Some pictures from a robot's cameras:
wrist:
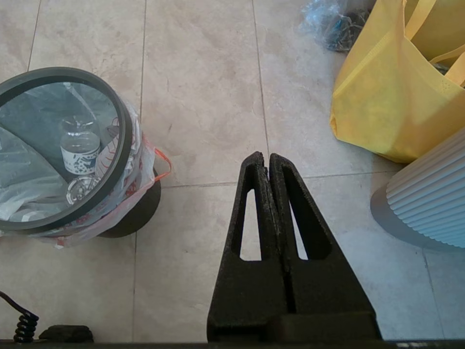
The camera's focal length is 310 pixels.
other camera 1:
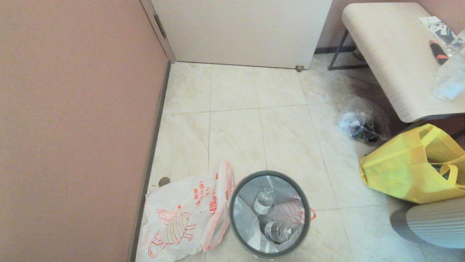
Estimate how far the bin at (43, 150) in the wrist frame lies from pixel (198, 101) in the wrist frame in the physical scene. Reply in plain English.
The distance is about 358 mm.
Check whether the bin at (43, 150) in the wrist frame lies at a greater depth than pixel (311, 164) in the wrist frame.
No.
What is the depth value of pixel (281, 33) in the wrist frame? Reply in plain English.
Roughly 822 mm.
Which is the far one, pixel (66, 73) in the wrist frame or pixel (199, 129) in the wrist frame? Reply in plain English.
Pixel (199, 129) in the wrist frame is deeper.
